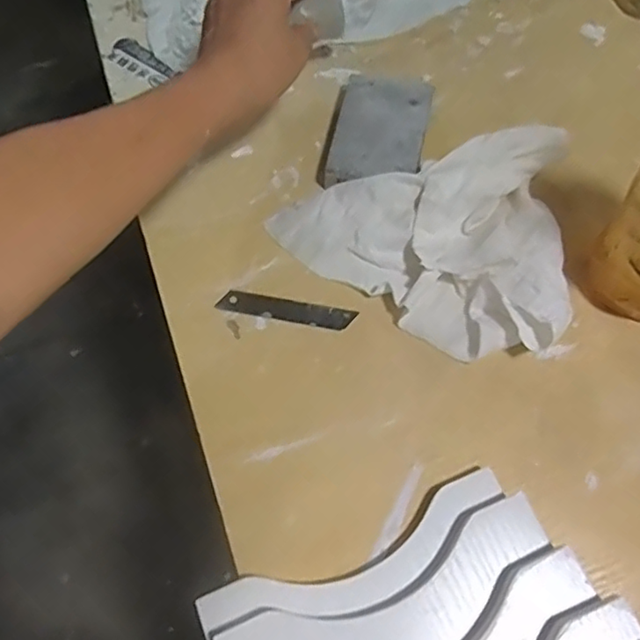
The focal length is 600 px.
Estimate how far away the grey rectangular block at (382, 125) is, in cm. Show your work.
Endpoints: (318, 183), (431, 86)
Actual size ≈ 11.9 cm
Apparent size = sqrt((431 - 318)^2 + (183 - 86)^2) = 149 px
Distance from the camera = focal length * actual size / apparent size = 600 * 11.9 / 149 = 47.9 cm
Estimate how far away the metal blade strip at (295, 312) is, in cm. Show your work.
Endpoints: (220, 299), (352, 322)
Actual size ≈ 9.6 cm
Apparent size = sqrt((352 - 220)^2 + (322 - 299)^2) = 134 px
Distance from the camera = focal length * actual size / apparent size = 600 * 9.6 / 134 = 43.0 cm
